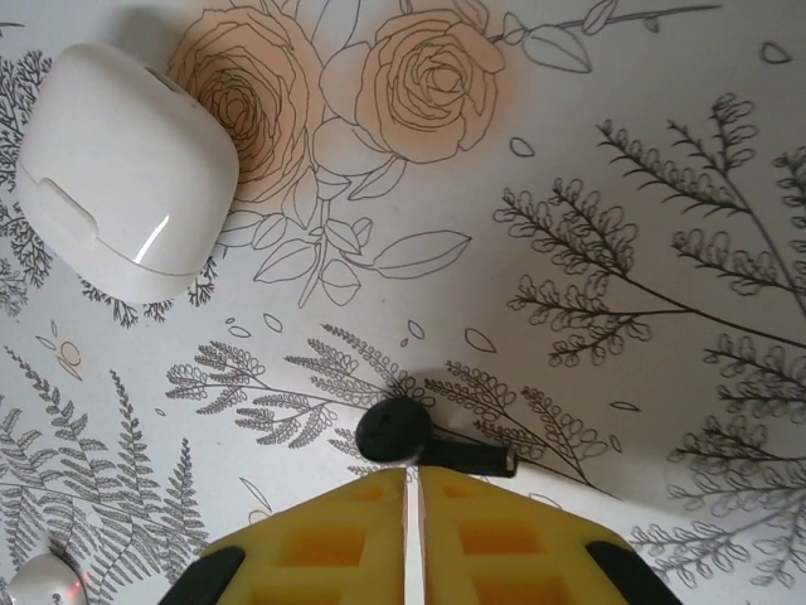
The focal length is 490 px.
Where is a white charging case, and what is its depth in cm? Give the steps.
Location: (127, 167)
Endpoints: (28, 130), (221, 226)
Size in pixels = √((221 − 28)² + (226 − 130)²) = 216 px
Physical size ≈ 4.2 cm
Distance = focal length × physical size ÷ size in pixels = 490 × 4.2 ÷ 216 = 9.5 cm
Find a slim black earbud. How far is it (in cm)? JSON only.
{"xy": [396, 429], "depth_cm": 10.3}
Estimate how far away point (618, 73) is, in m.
0.08
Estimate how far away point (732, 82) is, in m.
0.07
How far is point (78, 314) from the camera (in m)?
0.14
